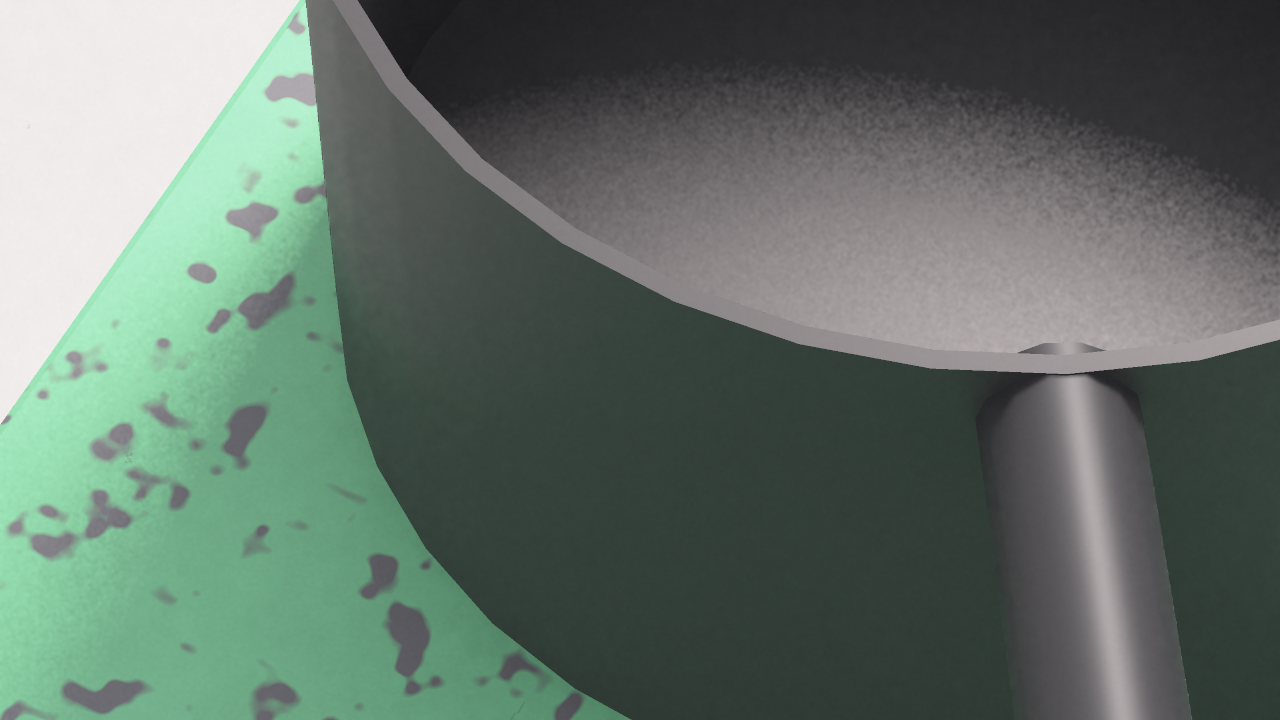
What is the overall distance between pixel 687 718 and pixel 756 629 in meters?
0.034

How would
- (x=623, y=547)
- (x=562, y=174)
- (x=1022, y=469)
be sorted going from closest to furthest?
(x=1022, y=469), (x=623, y=547), (x=562, y=174)

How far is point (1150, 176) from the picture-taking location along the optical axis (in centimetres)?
83.8

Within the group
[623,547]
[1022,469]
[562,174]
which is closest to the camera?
[1022,469]

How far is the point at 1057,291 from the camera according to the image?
32.45 inches

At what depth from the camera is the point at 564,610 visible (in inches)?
30.29

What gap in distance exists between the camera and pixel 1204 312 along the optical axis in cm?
82.2

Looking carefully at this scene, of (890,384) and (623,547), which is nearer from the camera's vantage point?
(890,384)

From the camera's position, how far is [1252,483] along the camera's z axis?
2.337 feet

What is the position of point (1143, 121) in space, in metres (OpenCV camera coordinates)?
(0.081, -0.038, 0.844)

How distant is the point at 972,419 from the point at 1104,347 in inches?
5.21

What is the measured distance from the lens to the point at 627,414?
71.5cm

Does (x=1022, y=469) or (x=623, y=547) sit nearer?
(x=1022, y=469)

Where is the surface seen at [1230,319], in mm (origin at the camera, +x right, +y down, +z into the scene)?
(92, -6, 822)

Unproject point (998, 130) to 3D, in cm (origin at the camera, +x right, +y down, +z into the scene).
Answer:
(5.7, -3.7, 84.2)

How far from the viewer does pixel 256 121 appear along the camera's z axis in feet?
2.779

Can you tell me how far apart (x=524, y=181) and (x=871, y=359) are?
0.164m

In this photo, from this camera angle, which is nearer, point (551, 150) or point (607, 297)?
point (607, 297)

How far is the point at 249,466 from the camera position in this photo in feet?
2.652

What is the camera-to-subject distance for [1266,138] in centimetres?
84.2

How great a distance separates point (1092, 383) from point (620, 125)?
0.587 feet

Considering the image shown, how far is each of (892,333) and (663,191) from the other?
45 millimetres
